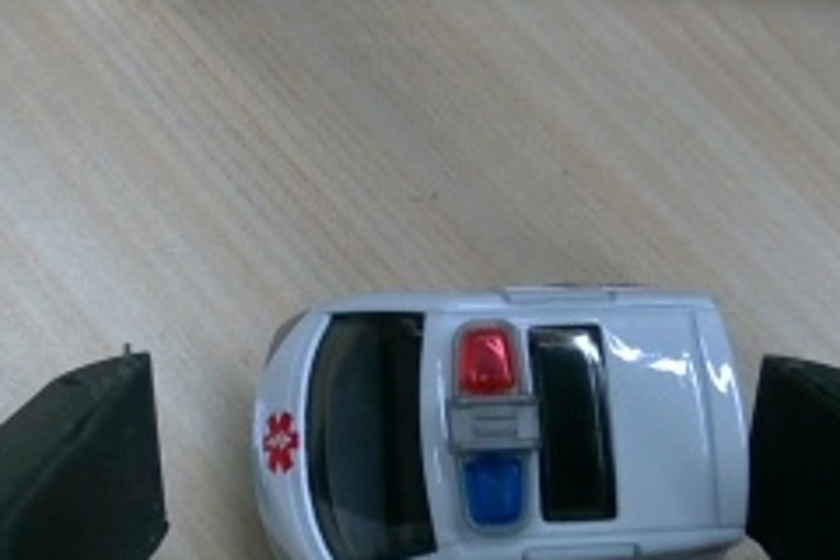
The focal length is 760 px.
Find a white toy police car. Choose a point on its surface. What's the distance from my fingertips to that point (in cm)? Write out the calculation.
Where the fingertips would meet: at (447, 386), depth ≈ 11.2 cm
White toy police car: at (498, 428), depth ≈ 8.3 cm
Forward = object depth - fingertip depth = 8.3 - 11.2 = -2.9 cm
Right of the fingertips ≈ 0.3 cm
Down from the fingertips ≈ 0.3 cm
Distance = sqrt(forward^2 + right^2 + down^2) = sqrt((-2.9)^2 + 0.3^2 + 0.3^2) = 2.9 cm
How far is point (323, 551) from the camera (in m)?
0.092
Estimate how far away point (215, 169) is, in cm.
12.7
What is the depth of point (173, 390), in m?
0.121
